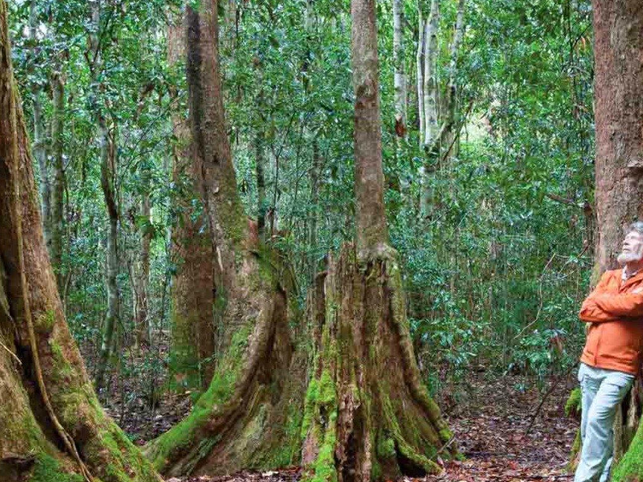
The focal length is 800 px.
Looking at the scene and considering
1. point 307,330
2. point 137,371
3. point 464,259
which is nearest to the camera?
point 307,330

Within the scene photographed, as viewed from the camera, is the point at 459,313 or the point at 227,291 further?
the point at 459,313

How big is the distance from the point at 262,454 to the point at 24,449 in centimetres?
340

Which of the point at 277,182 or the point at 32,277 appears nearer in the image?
the point at 32,277

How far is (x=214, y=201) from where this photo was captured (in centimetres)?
816

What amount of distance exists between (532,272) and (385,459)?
24.1ft

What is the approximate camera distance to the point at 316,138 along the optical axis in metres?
11.0

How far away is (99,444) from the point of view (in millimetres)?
4051

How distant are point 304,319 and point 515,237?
647cm

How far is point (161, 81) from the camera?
968 cm

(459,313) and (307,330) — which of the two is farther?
(459,313)

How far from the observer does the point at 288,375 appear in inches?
284

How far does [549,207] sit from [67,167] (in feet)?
23.1

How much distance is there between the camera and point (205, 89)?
836 cm

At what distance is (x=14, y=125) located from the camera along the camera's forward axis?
3950 mm

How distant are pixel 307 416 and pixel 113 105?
426cm

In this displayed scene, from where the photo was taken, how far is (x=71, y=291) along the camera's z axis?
10.5 metres

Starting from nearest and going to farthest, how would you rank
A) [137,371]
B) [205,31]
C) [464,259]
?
[205,31] < [137,371] < [464,259]

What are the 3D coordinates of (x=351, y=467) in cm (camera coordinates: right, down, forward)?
(23, 176, 607)

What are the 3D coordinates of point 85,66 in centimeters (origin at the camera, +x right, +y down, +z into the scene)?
(-322, -235, 1081)

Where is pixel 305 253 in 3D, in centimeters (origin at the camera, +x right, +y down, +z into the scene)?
(-28, 22, 1276)

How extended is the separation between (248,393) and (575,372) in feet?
24.7

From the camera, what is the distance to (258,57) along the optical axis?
11153 mm
